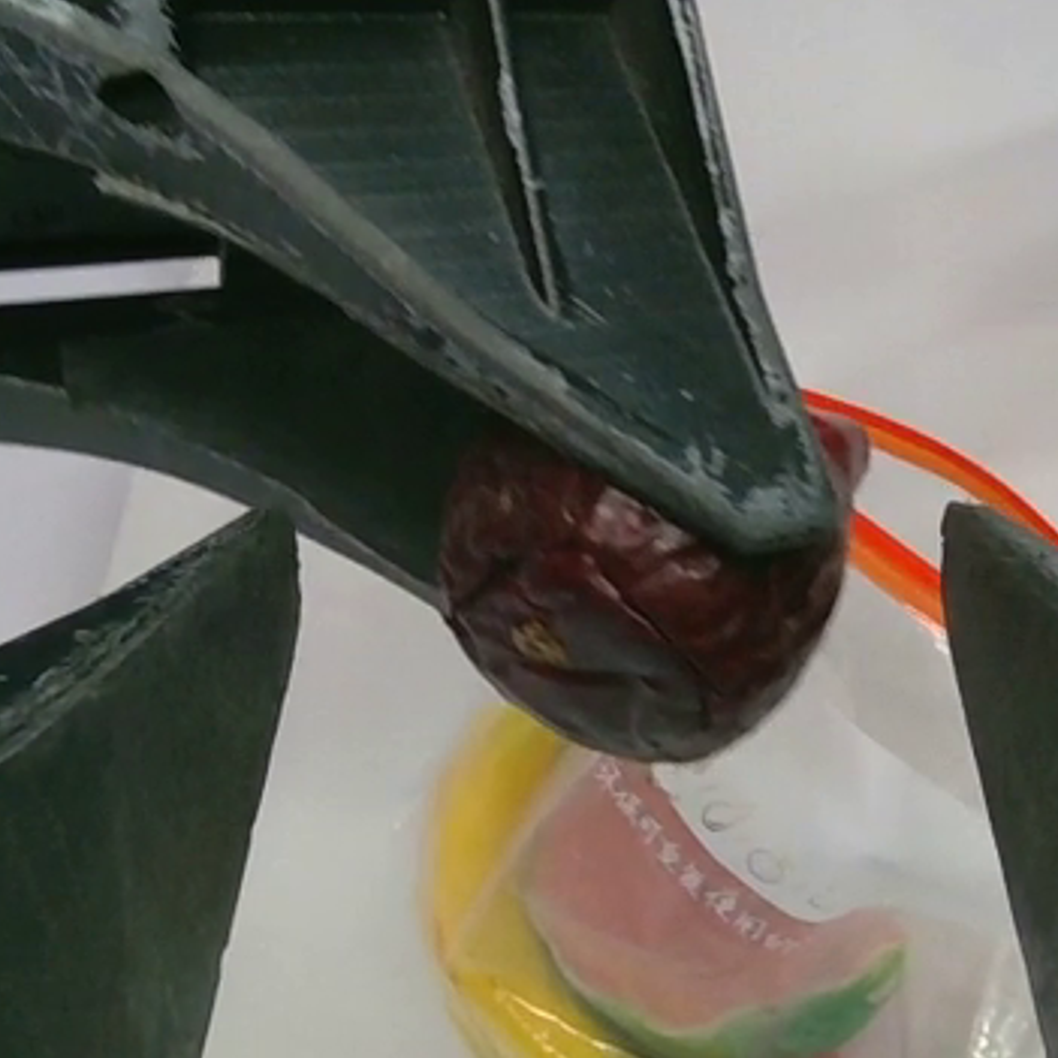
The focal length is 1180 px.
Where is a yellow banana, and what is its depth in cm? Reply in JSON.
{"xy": [471, 845], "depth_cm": 38.4}
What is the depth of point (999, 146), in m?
0.468
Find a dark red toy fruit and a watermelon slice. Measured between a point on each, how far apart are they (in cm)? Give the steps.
Dark red toy fruit: at (628, 637), depth ≈ 12.5 cm
Watermelon slice: at (721, 969), depth ≈ 32.6 cm
Gap across the image ≈ 13.7 cm
Depth gap = 32.6 − 12.5 = 20.1 cm
Total distance = √(gap across the image² + depth gap²) = √(13.7² + 20.1²) = 24.3 cm
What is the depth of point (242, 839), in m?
0.125
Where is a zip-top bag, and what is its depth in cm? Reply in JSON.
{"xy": [854, 827], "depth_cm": 25.5}
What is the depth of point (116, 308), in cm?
16.6
